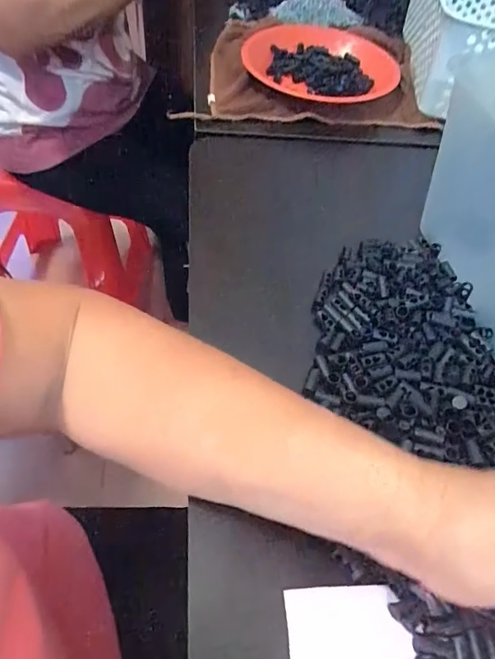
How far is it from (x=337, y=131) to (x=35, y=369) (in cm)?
45.2

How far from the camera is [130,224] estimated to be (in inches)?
52.61

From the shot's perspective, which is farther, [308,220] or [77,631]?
[308,220]

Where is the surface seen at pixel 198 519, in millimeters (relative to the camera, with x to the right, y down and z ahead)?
(-28, 109, 268)

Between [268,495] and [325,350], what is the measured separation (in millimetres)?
139

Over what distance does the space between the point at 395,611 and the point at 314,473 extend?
9.6 cm

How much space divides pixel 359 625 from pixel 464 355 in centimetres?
19.4

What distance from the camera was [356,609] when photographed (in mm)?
244

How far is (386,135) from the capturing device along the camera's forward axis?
0.566 m

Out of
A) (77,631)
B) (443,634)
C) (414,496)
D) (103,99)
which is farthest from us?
(103,99)

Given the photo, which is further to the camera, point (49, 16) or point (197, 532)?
point (49, 16)

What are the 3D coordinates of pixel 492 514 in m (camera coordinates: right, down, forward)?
(0.094, 0.071, 0.180)

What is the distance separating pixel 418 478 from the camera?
20.1 centimetres

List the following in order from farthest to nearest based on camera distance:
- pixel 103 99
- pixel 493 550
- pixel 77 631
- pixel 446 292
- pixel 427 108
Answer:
pixel 103 99 → pixel 427 108 → pixel 446 292 → pixel 77 631 → pixel 493 550

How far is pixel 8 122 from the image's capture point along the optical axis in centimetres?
77.8

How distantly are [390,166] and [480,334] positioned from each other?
312 mm

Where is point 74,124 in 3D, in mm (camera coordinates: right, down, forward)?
(-293, -347, 793)

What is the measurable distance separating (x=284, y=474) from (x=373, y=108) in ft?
1.670

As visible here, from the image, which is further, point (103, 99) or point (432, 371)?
point (103, 99)

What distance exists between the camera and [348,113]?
1.831ft

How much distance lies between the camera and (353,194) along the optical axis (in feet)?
2.015

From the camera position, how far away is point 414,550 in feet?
0.640

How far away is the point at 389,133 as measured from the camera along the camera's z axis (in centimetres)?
56.8
